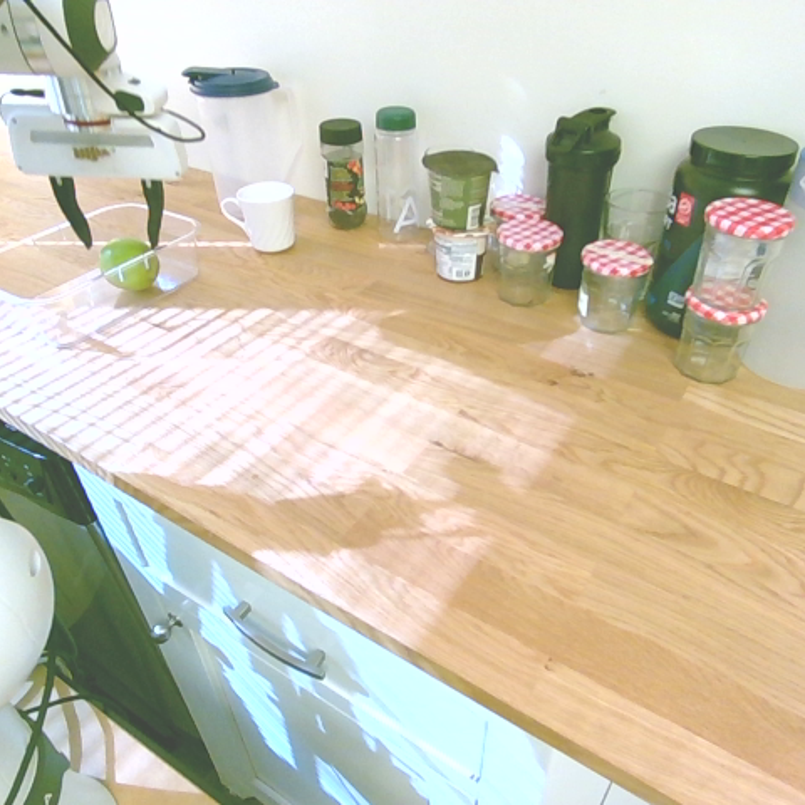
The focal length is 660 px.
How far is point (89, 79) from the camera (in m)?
0.725
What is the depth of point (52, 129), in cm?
77.5
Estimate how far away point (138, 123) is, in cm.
76.3
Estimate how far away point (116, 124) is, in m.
0.765
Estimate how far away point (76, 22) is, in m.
0.620
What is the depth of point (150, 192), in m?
0.826
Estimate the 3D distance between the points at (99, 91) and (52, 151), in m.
0.110
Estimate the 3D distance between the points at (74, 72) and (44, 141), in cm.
15.7
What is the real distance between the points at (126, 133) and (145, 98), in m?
0.057
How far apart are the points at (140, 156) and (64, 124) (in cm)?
8.5
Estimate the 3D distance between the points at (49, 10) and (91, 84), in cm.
12.2
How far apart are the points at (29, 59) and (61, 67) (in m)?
0.027
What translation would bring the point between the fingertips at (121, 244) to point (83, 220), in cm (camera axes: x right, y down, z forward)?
-3.9, -2.5, -2.4
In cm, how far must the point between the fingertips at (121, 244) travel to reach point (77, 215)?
6.0
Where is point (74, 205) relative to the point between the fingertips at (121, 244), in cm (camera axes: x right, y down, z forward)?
-4.0, -3.8, -4.3
